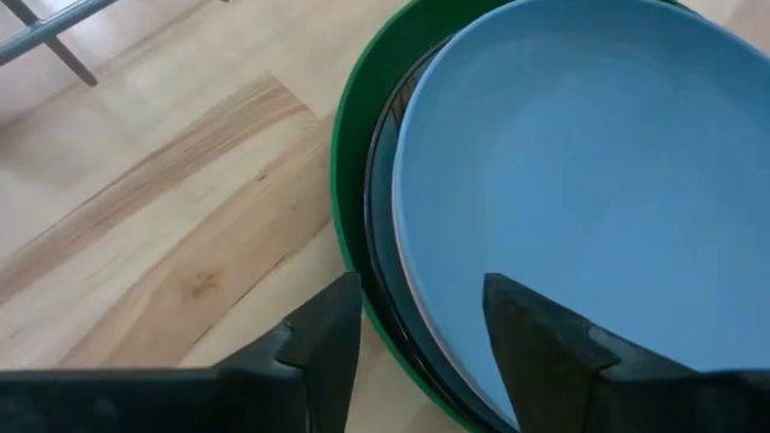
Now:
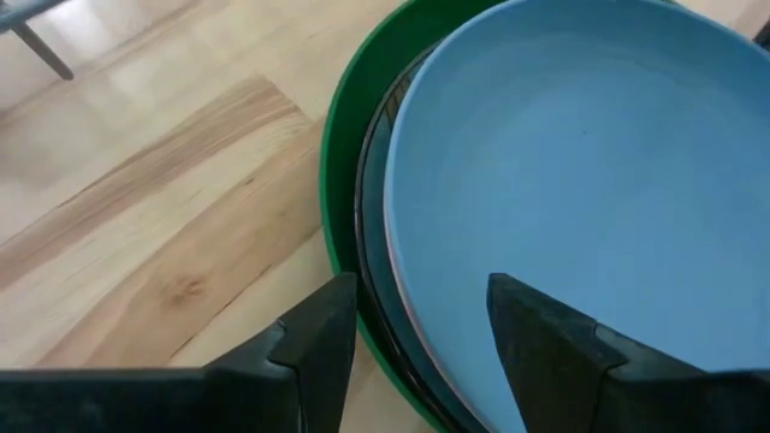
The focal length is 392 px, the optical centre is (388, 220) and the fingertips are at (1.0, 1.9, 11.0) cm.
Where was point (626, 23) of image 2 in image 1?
[622, 20]
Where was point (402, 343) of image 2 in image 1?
[410, 330]
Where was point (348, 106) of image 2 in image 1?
[356, 105]
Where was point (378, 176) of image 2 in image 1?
[386, 172]
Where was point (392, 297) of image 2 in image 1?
[401, 288]
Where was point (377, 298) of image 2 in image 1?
[386, 288]
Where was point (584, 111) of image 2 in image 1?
[581, 106]
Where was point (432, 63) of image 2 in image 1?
[436, 64]
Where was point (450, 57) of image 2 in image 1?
[454, 58]
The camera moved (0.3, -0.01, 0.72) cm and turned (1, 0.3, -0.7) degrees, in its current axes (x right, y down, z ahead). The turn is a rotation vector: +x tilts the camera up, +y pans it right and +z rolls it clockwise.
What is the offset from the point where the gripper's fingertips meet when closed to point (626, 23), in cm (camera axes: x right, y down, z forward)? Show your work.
Match in image 1: (622, 20)
Lens distortion: small
With the camera's turn undone = (622, 20) rotated by (-1, -0.3, 0.7) degrees = (620, 32)
Parallax in y = 32 - 23 = 9 px, too small to triangulate
Estimated depth ≈ 17.3 cm
Right of the camera = (x - centre x) * depth / focal length = (626 - 388) * 17.3 / 392 = 10.5 cm
Down from the camera = (y - centre y) * depth / focal length = (23 - 220) * 17.3 / 392 = -8.7 cm
Offset = (right, down, depth) - fingertips = (10.5, -8.7, 17.3) - (1.0, 1.9, 11.0) = (9.5, -10.6, 6.3) cm
Between the fingers? no
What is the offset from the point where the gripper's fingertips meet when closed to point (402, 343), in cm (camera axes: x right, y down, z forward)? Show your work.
Match in image 1: (410, 330)
Lens distortion: small
With the camera's turn undone = (410, 330) rotated by (-1, -0.3, 0.7) degrees = (407, 338)
Parallax in x = 407 - 402 = 5 px, too small to triangulate
Estimated depth ≈ 13.1 cm
Right of the camera = (x - centre x) * depth / focal length = (402 - 388) * 13.1 / 392 = 0.5 cm
Down from the camera = (y - centre y) * depth / focal length = (343 - 220) * 13.1 / 392 = 4.1 cm
Offset = (right, down, depth) - fingertips = (0.5, 4.1, 13.1) - (1.0, 1.9, 11.0) = (-0.5, 2.2, 2.1) cm
Between the fingers? no
